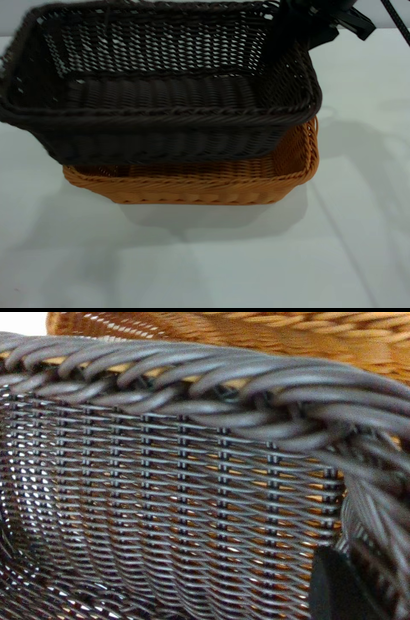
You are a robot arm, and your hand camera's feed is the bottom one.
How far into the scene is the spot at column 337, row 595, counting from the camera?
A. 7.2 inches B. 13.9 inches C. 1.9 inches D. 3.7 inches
D
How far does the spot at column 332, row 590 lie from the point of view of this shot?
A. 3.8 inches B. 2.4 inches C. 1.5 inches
A
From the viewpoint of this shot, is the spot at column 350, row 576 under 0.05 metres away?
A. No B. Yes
A
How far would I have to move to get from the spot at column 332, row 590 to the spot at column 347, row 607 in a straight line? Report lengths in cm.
0.8 centimetres
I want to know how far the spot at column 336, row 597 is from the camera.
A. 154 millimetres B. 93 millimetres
B
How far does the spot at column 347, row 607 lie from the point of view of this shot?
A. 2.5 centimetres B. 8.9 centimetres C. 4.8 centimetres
B
